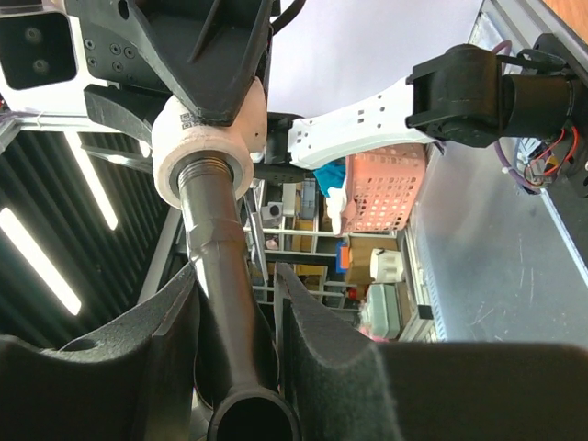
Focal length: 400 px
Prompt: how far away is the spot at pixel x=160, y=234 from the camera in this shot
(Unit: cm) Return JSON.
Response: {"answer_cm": 434}

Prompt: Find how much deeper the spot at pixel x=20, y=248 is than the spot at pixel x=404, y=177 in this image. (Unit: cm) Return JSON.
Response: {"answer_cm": 146}

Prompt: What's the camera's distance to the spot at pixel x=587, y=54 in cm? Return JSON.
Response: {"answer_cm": 40}

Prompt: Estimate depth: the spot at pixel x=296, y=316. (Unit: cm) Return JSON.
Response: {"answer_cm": 9}

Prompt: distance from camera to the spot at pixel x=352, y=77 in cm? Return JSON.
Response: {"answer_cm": 73}

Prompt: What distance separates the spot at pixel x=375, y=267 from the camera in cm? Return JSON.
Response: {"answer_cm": 373}

